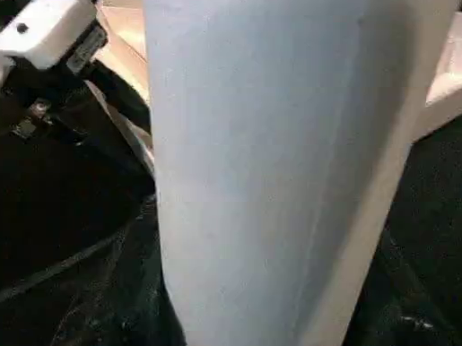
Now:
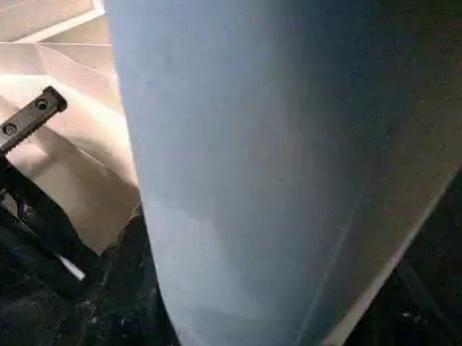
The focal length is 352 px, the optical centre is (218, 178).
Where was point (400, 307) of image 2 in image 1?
on the gripper
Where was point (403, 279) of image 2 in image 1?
on the gripper
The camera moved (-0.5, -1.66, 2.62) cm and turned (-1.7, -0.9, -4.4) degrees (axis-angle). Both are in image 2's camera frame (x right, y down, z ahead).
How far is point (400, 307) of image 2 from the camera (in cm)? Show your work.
In image 1: it moves with the camera, so can't triangulate
Estimated depth ≈ 6.4 cm
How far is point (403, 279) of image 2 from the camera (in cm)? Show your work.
In image 1: it moves with the camera, so can't triangulate
Estimated depth ≈ 6.9 cm
